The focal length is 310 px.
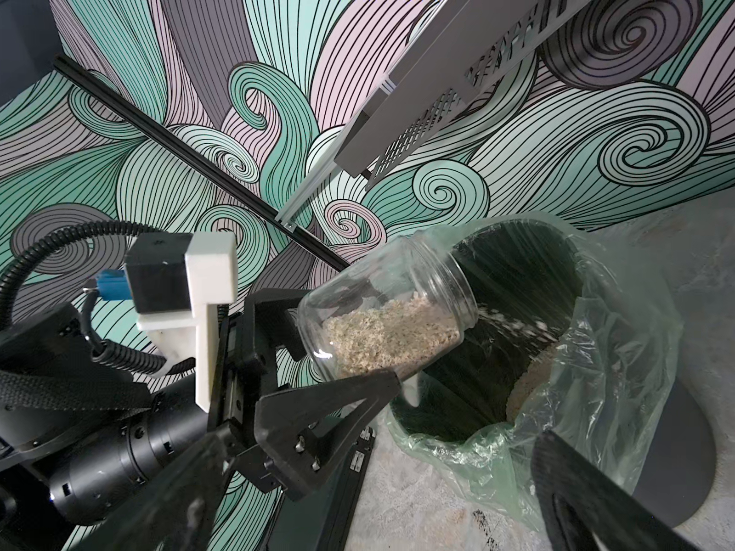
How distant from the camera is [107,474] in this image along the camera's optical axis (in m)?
0.185

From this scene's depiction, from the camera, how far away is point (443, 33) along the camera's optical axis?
0.254 meters

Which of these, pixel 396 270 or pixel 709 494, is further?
pixel 709 494

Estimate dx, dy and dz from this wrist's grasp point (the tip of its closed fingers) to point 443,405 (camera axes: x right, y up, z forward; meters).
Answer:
(0.078, -0.076, 0.227)

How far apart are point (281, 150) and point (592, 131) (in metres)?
0.553

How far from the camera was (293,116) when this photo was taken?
1.906 ft

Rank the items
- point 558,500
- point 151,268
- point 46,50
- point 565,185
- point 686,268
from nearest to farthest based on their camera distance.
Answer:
point 558,500
point 151,268
point 686,268
point 565,185
point 46,50

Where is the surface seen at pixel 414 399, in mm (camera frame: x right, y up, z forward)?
(47, -115, 307)

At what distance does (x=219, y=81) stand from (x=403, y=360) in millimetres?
624

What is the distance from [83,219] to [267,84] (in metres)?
0.484

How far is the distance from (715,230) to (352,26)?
520 mm

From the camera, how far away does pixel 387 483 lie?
1.832 feet

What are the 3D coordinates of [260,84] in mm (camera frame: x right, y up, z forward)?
(-190, 318, 550)

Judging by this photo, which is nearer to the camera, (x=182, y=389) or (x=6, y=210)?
(x=182, y=389)

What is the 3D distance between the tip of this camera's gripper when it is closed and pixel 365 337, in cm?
9.8

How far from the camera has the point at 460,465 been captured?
197 millimetres

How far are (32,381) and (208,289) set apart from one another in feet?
0.323

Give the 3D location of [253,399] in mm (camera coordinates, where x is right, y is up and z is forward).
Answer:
(-71, -73, 196)

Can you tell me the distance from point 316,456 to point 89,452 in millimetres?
136

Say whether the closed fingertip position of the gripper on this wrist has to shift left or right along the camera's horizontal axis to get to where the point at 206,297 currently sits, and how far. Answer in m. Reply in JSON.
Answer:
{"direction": "left", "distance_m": 0.085}

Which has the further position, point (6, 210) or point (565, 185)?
point (6, 210)

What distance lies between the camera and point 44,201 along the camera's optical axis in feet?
2.073

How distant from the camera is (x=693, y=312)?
347 mm

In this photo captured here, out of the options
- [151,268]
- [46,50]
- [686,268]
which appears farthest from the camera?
[46,50]

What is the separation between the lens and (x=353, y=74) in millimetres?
476

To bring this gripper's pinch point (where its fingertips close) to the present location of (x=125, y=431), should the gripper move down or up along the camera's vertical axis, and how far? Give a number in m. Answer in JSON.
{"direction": "down", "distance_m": 0.039}

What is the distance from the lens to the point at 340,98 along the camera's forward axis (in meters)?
0.517
